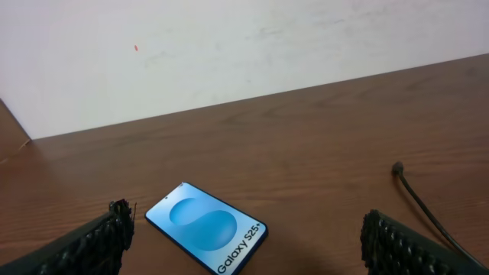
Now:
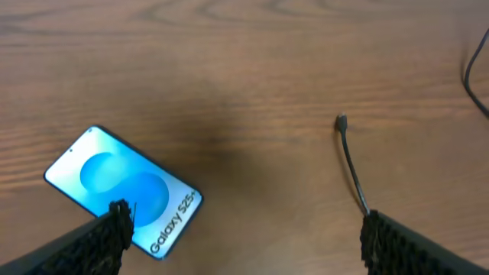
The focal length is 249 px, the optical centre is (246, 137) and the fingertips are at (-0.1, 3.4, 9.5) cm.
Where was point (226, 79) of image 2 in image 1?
[286, 149]
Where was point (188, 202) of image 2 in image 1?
[253, 231]
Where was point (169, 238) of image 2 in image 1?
[235, 261]
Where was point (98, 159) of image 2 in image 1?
[184, 202]
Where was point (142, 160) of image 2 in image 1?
[217, 201]
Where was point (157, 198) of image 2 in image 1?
[227, 229]
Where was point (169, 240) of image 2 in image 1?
[235, 262]
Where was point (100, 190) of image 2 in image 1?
[183, 223]
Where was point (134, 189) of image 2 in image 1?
[208, 222]
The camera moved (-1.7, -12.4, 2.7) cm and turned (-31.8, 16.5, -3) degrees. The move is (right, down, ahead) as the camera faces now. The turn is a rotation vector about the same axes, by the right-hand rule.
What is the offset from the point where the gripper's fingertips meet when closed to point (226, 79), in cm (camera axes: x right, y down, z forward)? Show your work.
Same point in image 1: (286, 149)
Lens distortion: small
Without the rotation = (286, 149) rotated by (31.8, -16.5, 3) degrees = (216, -2)
Shift in y = -2 − 79 = -81 px
Pixels from centre = -2 − 137 = -139 px
Depth = (focal length × move down − pixels from centre × move ahead) ÷ shift = (249 × (-12.4) − (-139) × 2.7) ÷ (-81) = (-3087.6 − (-375.3)) ÷ (-81) = -2712.3 ÷ (-81) = 33.5 cm
Right of the camera = (x − centre x) × depth ÷ focal length = (226 − 246) × 33.5 ÷ 249 = -2.7 cm
Down from the camera = (y − centre y) × depth ÷ focal length = (79 − 137) × 33.5 ÷ 249 = -7.8 cm
From the fingertips = (right, down, depth) − fingertips = (-2.7, -7.8, 33.5) − (-0.1, 3.4, 9.5) = (-2.6, -11.2, 24.0) cm
Would closing now pinch that exact spot? no
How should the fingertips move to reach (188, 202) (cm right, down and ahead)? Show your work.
Same point in image 1: (253, 231)
Lens distortion: small
Without the rotation = (253, 231) rotated by (31.8, -16.5, 3) degrees = (178, 86)
Shift in y = 86 − 202 = -116 px
Pixels from centre = 86 − 137 = -51 px
Depth = (focal length × move down − pixels from centre × move ahead) ÷ shift = (249 × (-12.4) − (-51) × 2.7) ÷ (-116) = (-3087.6 − (-137.7)) ÷ (-116) = -2949.9 ÷ (-116) = 25.4 cm
Right of the camera = (x − centre x) × depth ÷ focal length = (188 − 246) × 25.4 ÷ 249 = -5.9 cm
Down from the camera = (y − centre y) × depth ÷ focal length = (202 − 137) × 25.4 ÷ 249 = 6.6 cm
From the fingertips = (right, down, depth) − fingertips = (-5.9, 6.6, 25.4) − (-0.1, 3.4, 9.5) = (-5.8, 3.2, 15.9) cm
Would closing now pinch that exact spot? no
